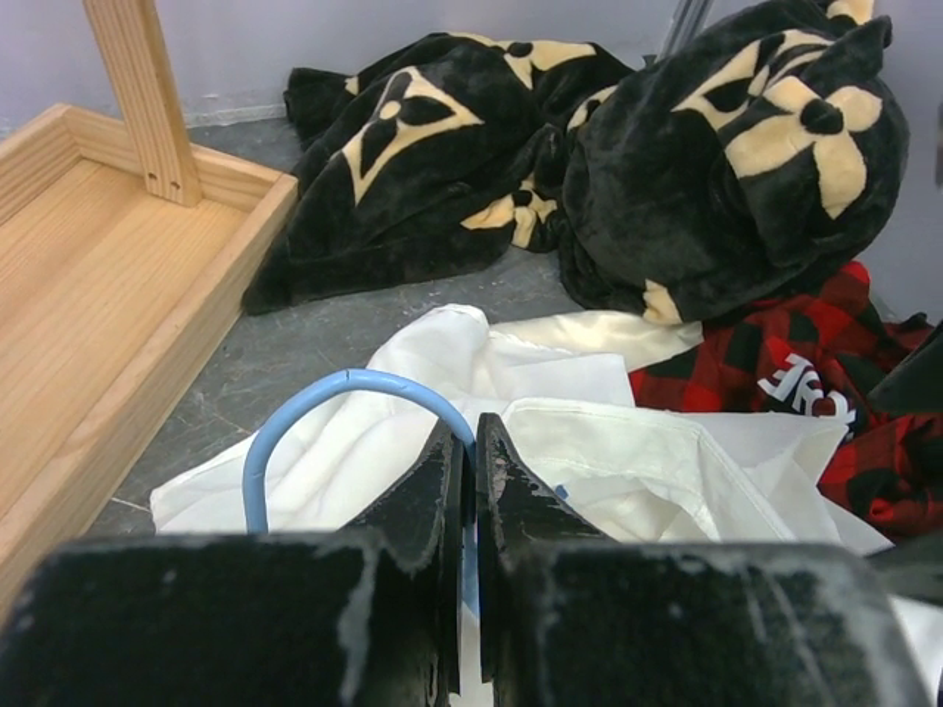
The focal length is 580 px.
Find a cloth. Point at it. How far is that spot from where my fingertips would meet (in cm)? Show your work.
Where the fingertips would meet: at (471, 427), depth ≈ 14.9 cm
Cloth: at (709, 180), depth ≈ 48.2 cm
Ahead = object depth - fingertip depth = 48.2 - 14.9 = 33.3 cm
Right of the fingertips ≈ 19.5 cm
Down from the fingertips ≈ -16.4 cm
Straight-line distance = sqrt(ahead^2 + right^2 + down^2) = sqrt(33.3^2 + 19.5^2 + (-16.4)^2) = 41.9 cm
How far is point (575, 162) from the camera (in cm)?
55.3
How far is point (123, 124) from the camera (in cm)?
50.4
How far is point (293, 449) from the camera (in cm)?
40.3
